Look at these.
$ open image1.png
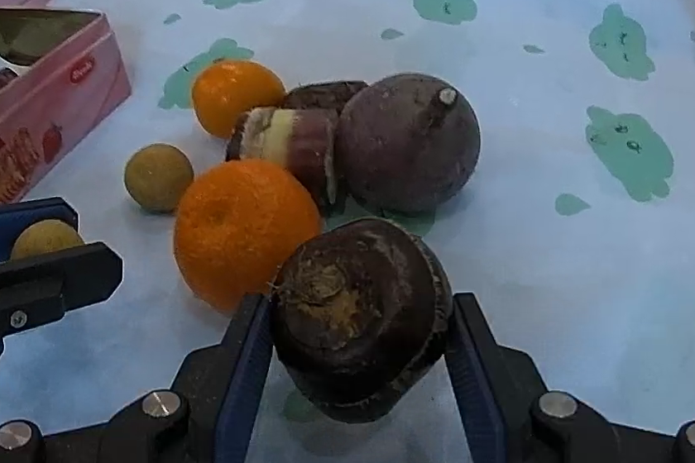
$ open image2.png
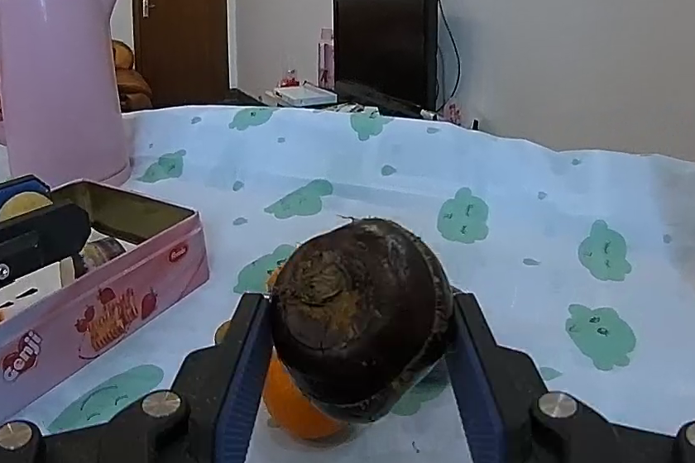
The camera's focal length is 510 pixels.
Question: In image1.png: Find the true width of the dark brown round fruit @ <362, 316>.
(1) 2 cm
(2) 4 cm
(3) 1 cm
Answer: (2) 4 cm

